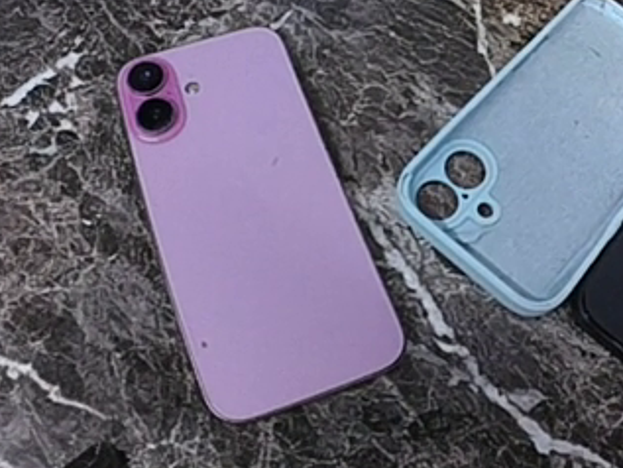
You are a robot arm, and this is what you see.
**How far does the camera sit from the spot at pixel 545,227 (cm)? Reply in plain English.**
The picture puts the spot at pixel 545,227 at a depth of 24.3 cm.

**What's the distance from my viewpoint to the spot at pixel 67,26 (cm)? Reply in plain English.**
From the viewpoint of this photo, the spot at pixel 67,26 is 27.1 cm away.

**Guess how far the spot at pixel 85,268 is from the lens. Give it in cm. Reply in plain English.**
The spot at pixel 85,268 has a depth from the camera of 23.5 cm.

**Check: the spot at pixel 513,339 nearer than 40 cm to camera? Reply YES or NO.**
YES

